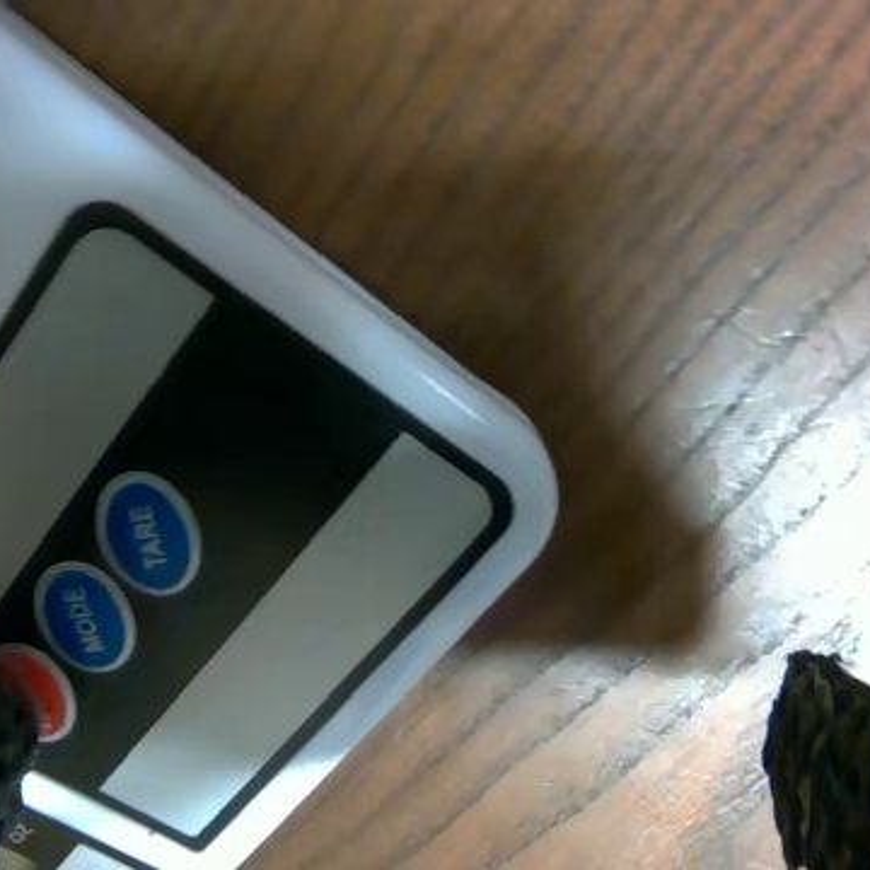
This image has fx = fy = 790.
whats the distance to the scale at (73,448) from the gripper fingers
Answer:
Approximately 1.9 inches.
